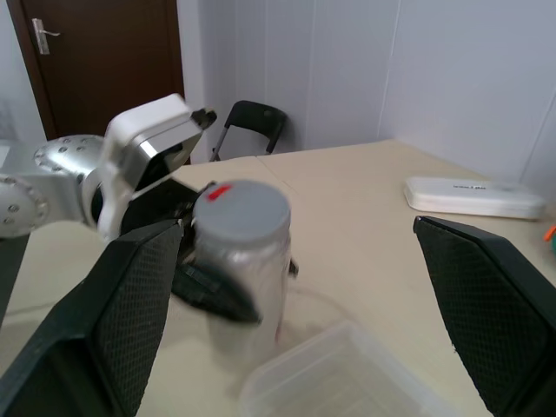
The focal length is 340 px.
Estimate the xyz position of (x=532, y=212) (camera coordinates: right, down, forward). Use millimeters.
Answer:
(397, 10, 511)

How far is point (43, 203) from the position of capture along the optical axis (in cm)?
23.1

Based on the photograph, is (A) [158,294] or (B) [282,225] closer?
(A) [158,294]

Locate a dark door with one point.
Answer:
(105, 61)

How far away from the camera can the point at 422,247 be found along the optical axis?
99 mm

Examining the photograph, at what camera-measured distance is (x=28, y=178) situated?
8.64 inches

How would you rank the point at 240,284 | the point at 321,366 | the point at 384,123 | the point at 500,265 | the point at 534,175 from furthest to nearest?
the point at 384,123 > the point at 534,175 > the point at 321,366 > the point at 240,284 > the point at 500,265

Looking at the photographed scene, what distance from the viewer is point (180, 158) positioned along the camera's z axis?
0.196m

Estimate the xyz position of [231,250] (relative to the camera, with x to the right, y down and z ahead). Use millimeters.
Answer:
(-21, 24, 184)

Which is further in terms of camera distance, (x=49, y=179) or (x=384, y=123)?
(x=384, y=123)

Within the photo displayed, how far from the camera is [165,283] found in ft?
0.284

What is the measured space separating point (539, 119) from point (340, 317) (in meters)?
0.556

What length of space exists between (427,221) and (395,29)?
884 mm

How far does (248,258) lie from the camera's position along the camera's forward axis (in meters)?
0.188

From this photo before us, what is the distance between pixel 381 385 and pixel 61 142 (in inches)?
11.60

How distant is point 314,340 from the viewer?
11.56 inches

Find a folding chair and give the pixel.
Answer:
(253, 126)

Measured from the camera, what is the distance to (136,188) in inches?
7.59

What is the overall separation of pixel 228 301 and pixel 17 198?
154mm
